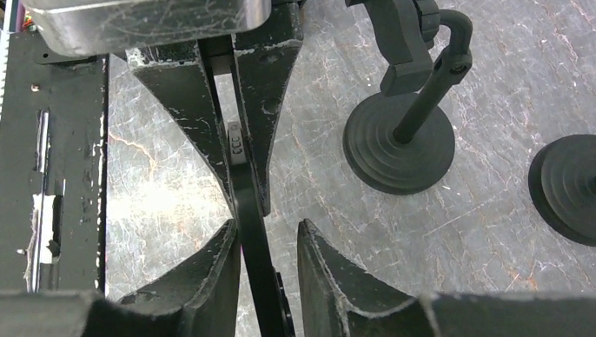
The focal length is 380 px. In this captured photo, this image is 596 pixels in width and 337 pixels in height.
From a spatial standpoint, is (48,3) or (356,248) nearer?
(48,3)

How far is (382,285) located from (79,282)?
0.359 m

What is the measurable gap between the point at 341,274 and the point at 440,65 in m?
0.221

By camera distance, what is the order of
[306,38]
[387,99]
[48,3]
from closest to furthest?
[48,3] < [387,99] < [306,38]

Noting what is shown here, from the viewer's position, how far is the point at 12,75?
409mm

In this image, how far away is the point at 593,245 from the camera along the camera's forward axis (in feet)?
1.218

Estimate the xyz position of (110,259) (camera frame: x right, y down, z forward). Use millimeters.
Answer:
(-184, 89, 354)

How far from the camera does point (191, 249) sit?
1.181 ft

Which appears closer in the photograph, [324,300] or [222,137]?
[324,300]

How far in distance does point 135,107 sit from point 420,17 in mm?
314

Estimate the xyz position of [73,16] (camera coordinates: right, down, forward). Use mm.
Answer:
(-38, -25, 61)

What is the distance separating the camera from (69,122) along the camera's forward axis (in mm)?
397

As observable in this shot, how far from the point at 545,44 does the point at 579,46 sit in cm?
3.8

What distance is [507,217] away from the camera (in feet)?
1.250

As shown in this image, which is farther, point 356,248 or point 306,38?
point 306,38

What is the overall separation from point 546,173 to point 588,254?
0.086 meters

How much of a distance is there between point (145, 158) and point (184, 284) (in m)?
0.338

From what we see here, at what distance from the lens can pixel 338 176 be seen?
0.389 m

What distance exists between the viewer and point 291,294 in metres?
0.349

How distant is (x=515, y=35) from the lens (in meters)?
0.450

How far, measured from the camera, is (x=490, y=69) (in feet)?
1.426

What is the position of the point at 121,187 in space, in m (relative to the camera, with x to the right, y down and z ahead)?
(-0.184, 0.019, 0.377)

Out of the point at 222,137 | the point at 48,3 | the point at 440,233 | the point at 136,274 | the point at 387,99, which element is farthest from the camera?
the point at 387,99
